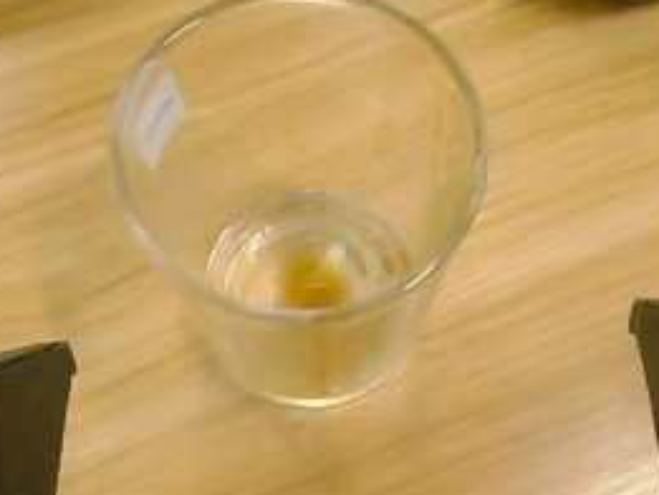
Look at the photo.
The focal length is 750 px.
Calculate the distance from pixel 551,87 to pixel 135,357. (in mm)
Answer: 157
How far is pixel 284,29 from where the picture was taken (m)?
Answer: 0.173
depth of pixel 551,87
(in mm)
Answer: 256
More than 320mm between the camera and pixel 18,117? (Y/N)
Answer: N
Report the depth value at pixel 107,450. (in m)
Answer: 0.207
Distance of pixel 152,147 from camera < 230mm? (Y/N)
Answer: Y
